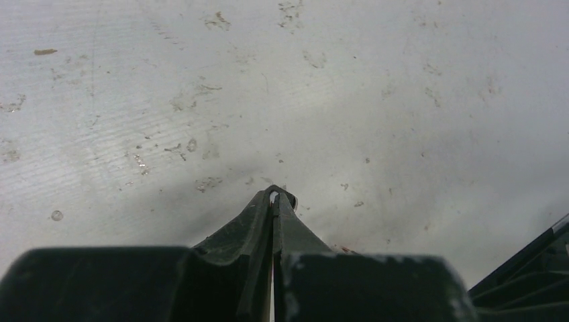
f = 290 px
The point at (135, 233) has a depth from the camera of 8.3 in.
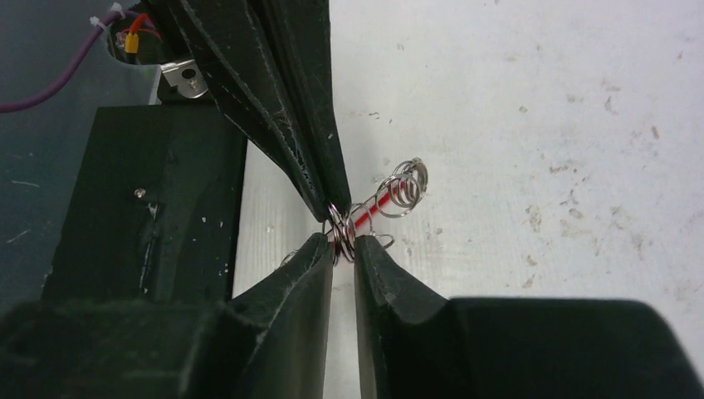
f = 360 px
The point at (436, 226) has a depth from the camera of 10.7 in.
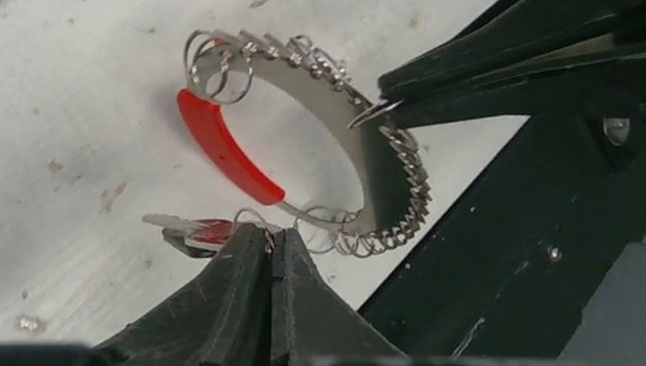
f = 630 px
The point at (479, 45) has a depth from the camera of 6.8 in.
